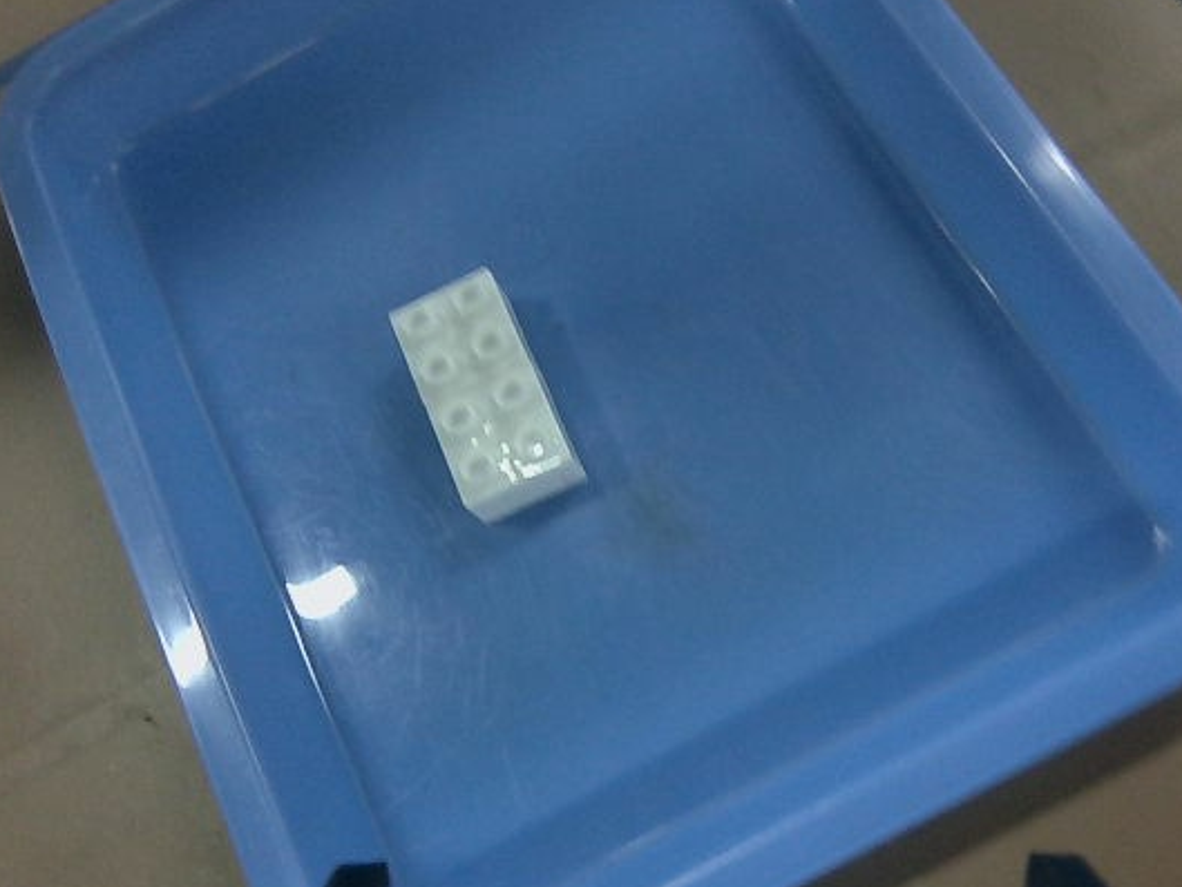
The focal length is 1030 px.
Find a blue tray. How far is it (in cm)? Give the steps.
Position in the image: (937, 497)
Endpoints: (149, 602), (1046, 137)
Size in the image = √((1046 − 149)² + (602 − 137)²) = 1010 px
Actual size ≈ 26.2 cm
Distance = focal length × actual size / size in the image = 1030 × 26.2 / 1010 = 26.7 cm
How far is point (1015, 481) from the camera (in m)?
0.271
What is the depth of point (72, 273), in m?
0.310
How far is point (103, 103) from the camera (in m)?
0.344
